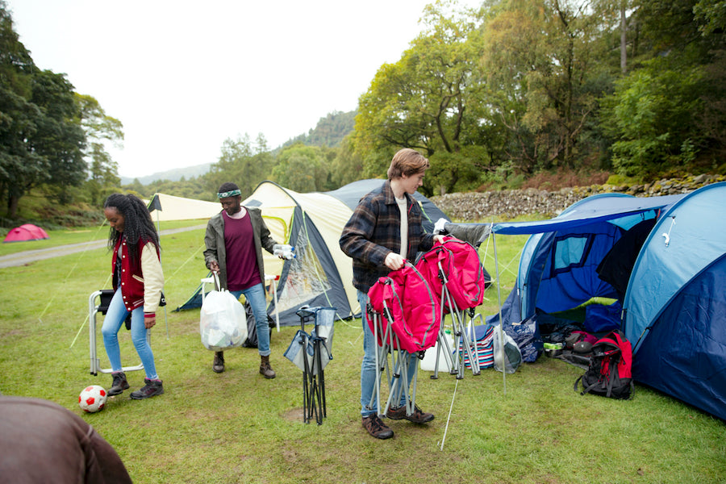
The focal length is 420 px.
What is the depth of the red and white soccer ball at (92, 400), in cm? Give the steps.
Endpoints: (78, 399), (106, 399)
Actual size ≈ 22.6 cm
Size in the image = 106 - 78 = 28 px
Distance = focal length × actual size / size in the image = 420 × 22.6 / 28 = 339.0 cm
